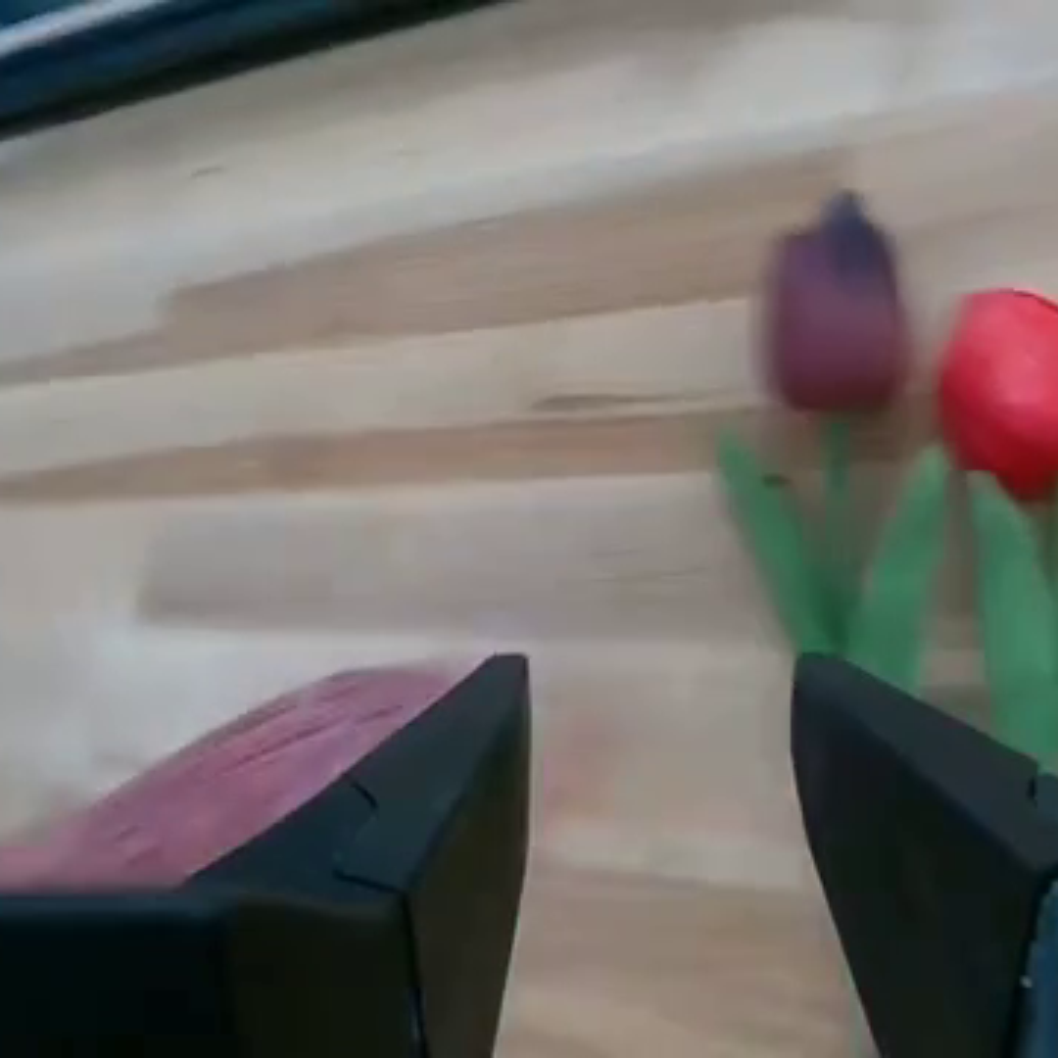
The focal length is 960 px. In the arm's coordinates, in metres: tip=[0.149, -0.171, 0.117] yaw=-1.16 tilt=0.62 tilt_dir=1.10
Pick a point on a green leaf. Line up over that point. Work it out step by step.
Green leaf: at (883, 648)
Spot straight below the gripper: (856, 661)
Error right in the picture ≈ 0.008 m
Error up in the picture ≈ 0.003 m
Picture right, in the arm's axes = (cos(yaw), sin(yaw)) = (cos(-1.16), sin(-1.16)) = (0.399, -0.917)
Picture up, in the arm's axes = (-sin(yaw), cos(yaw)) = (0.917, 0.399)
Move = error right × picture right + error up × picture up = 0.008 × (0.399, -0.917) + 0.003 × (0.917, 0.399) = (0.006, -0.006) m
Target = tip + move = (0.149, -0.171) + (0.006, -0.006) = (0.155, -0.177) m
Length of the move = √(0.006² + (-0.006)²) = 0.008 m
Lined up to begin with (within 0.02 m)? 0.008 < 0.02, so yes
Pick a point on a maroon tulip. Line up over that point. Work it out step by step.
Maroon tulip: at (839, 321)
Spot straight below the gripper: (856, 661)
Error right in the picture ≈ 0.002 m
Error up in the picture ≈ 0.075 m
Picture right, in the arm's axes = (cos(yaw), sin(yaw)) = (cos(-1.16), sin(-1.16)) = (0.399, -0.917)
Picture up, in the arm's axes = (-sin(yaw), cos(yaw)) = (0.917, 0.399)
Move = error right × picture right + error up × picture up = 0.002 × (0.399, -0.917) + 0.075 × (0.917, 0.399) = (0.070, 0.028) m
Target = tip + move = (0.149, -0.171) + (0.070, 0.028) = (0.219, -0.143) m
Length of the move = √(0.070² + 0.028²) = 0.075 m
Lined up to begin with (within 0.02 m)? 0.075 ≥ 0.02, so no
